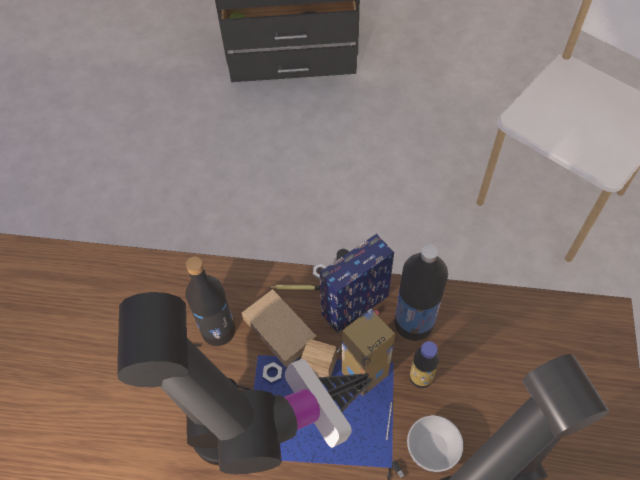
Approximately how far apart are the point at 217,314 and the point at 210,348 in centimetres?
15.2

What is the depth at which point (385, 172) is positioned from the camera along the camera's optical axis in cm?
267.3

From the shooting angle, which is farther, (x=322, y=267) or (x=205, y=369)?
(x=322, y=267)

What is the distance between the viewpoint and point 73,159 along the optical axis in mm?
2746

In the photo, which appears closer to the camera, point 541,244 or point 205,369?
point 205,369

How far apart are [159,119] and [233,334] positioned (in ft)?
5.233

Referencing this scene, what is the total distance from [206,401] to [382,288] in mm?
593

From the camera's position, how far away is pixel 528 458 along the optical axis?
883 millimetres

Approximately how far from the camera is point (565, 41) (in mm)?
3028

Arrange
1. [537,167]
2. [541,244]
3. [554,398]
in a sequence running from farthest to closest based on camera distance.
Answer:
[537,167]
[541,244]
[554,398]

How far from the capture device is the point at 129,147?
109.11 inches

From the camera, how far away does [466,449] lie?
53.82 inches

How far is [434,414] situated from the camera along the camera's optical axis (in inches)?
55.35

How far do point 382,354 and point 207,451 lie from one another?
1.300 feet

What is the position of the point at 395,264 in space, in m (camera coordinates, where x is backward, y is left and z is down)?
(-2.456, -0.272, 0.088)

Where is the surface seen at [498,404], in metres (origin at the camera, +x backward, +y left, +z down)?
(-1.413, -0.370, 0.341)

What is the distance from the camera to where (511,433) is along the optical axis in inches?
34.78
